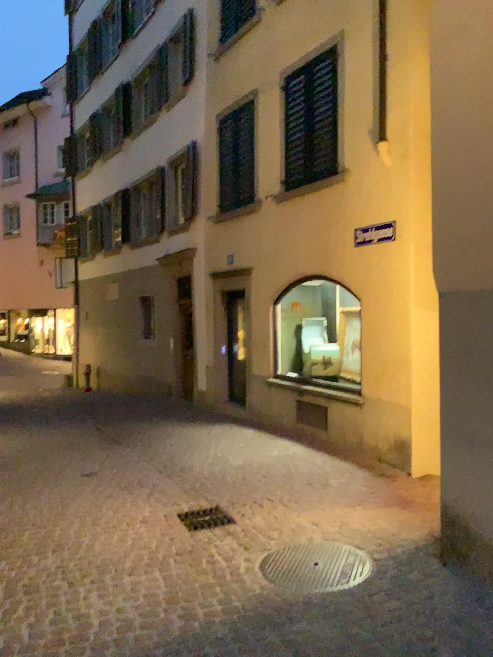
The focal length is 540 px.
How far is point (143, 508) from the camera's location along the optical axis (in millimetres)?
4777

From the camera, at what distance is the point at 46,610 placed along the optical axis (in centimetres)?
296

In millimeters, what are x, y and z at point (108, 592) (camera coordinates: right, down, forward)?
(-803, 1586, 3174)

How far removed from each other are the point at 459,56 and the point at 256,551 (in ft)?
11.0

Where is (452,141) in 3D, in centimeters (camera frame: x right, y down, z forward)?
(121, -106, 319)

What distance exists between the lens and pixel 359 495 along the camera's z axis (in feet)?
15.9

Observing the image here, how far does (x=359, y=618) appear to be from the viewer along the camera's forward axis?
281 centimetres

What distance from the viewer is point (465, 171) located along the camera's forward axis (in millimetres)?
3148

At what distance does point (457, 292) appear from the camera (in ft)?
10.8

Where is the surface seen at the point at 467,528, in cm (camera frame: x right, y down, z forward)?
(126, 118, 309)

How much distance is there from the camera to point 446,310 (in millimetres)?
3336

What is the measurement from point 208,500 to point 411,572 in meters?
2.14

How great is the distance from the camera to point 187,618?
2867 mm

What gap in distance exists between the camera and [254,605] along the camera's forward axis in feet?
9.83
